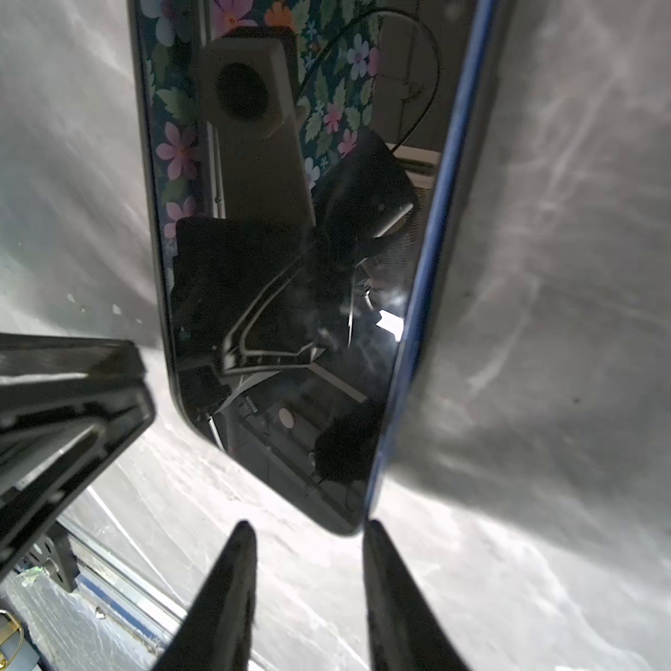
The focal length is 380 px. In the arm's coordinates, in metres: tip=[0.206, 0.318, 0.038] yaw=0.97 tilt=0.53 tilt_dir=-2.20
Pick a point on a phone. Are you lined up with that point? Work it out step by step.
Phone: at (296, 291)
Going straight down, the gripper lands at: (299, 540)
Offset right in the image ≈ -0.011 m
Offset up in the image ≈ 0.055 m
Image right, in the arm's axes = (cos(yaw), sin(yaw)) = (cos(0.97), sin(0.97)) = (0.565, 0.825)
Image up, in the arm's axes = (-sin(yaw), cos(yaw)) = (-0.825, 0.565)
Move = offset right · image right + offset up · image up = -0.011 · (0.565, 0.825) + 0.055 · (-0.825, 0.565) = (-0.052, 0.022) m
New position = tip + move = (0.206, 0.318) + (-0.052, 0.022) = (0.154, 0.340) m
Distance to move = √((-0.052)² + 0.022²) = 0.056 m
Lined up (within 0.02 m)? 0.056 ≥ 0.02, so no
